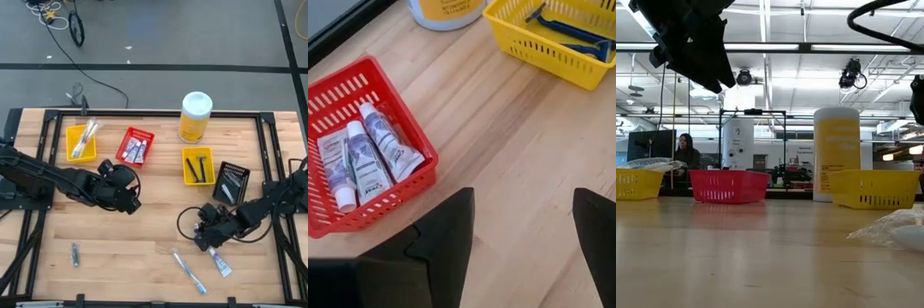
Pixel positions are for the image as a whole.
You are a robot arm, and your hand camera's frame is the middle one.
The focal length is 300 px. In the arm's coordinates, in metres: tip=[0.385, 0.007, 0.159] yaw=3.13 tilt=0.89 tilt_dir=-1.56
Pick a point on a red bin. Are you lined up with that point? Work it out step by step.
Red bin: pixel (350, 159)
Where the gripper would land if lowered straight down: (517, 274)
Error right in the picture ≈ -0.163 m
Error up in the picture ≈ 0.106 m
Picture right, in the arm's axes = (cos(yaw), sin(yaw)) = (cos(3.13), sin(3.13)) = (-1.000, 0.012)
Picture up, in the arm's axes = (-sin(yaw), cos(yaw)) = (-0.012, -1.000)
Move = error right × picture right + error up × picture up = -0.163 × (-1.000, 0.012) + 0.106 × (-0.012, -1.000) = (0.162, -0.108) m
Goal = tip + move = (0.385, 0.007) + (0.162, -0.108) = (0.547, -0.101) m
Distance to move = √(0.162² + (-0.108)²) = 0.195 m
Lined up (within 0.02 m)? 0.195 ≥ 0.02, so no
